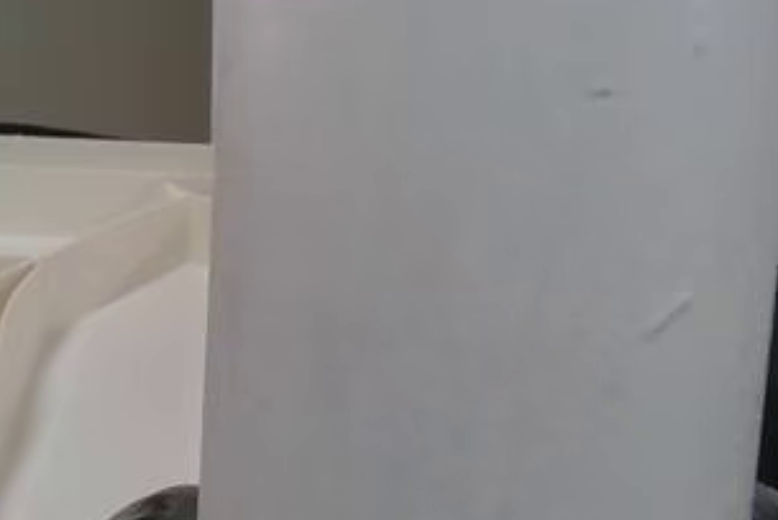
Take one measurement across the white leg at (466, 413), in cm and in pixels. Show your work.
Actual size ≈ 3.4 cm
Edges: (208, 403), (756, 425)
Apparent size = sqrt((756 - 208)^2 + (425 - 403)^2) = 548 px
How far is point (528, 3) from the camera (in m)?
0.055
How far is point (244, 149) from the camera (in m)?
0.062
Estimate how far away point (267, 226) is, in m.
0.061
